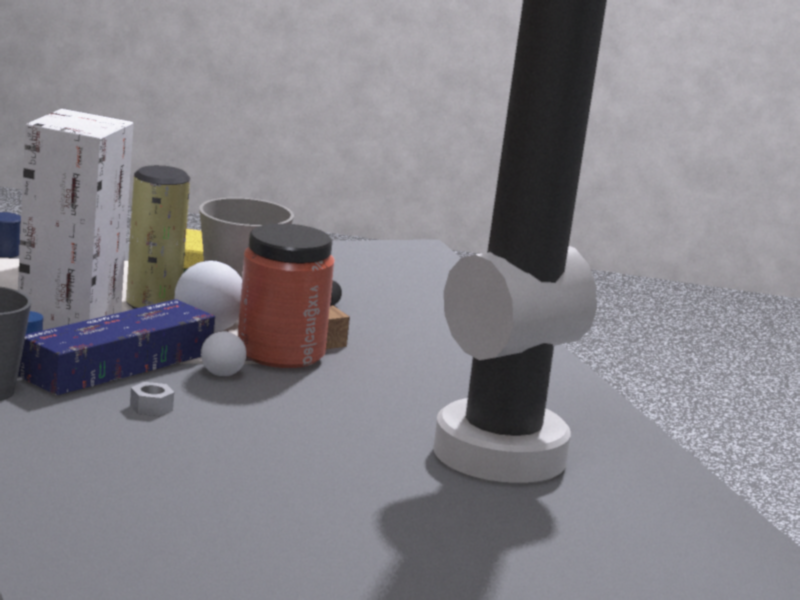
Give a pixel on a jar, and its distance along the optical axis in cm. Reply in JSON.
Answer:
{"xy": [286, 295], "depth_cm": 183.8}

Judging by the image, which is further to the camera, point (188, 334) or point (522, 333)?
point (188, 334)

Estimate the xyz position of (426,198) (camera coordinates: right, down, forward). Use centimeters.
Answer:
(6.4, -24.5, 498.2)

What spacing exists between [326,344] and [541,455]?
32.6 cm

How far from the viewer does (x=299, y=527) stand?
156.3 cm

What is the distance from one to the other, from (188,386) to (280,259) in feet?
0.46

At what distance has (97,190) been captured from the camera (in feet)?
5.95

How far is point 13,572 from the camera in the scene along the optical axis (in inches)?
56.92

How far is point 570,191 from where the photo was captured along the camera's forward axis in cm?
162.9

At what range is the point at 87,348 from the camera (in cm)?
176.0

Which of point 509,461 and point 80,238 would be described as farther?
point 80,238

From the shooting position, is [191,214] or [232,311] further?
[191,214]

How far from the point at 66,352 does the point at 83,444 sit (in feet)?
0.36

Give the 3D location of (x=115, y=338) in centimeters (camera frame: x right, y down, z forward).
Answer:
(-24.6, 3.3, 178.6)

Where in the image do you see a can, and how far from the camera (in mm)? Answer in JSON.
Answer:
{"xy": [157, 234], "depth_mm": 1937}

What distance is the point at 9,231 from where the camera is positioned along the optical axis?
2074mm

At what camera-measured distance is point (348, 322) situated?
1.94 metres

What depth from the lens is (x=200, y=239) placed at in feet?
6.93

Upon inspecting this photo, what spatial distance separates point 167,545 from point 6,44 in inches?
144.32
